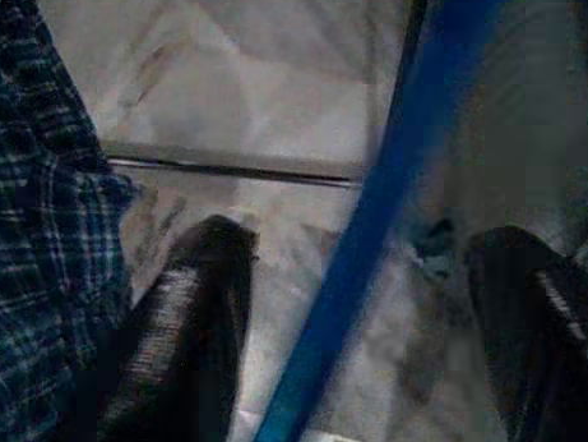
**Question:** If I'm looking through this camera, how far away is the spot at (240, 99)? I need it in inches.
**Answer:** 35.7 inches

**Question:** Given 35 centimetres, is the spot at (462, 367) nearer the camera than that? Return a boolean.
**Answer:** false

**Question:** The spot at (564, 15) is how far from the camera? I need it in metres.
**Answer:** 0.467 metres

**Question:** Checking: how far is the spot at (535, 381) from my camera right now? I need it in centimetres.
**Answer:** 6.8 centimetres

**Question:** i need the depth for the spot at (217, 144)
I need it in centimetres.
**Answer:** 87.8 centimetres

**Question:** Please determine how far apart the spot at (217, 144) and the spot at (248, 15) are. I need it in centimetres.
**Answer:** 27.3 centimetres

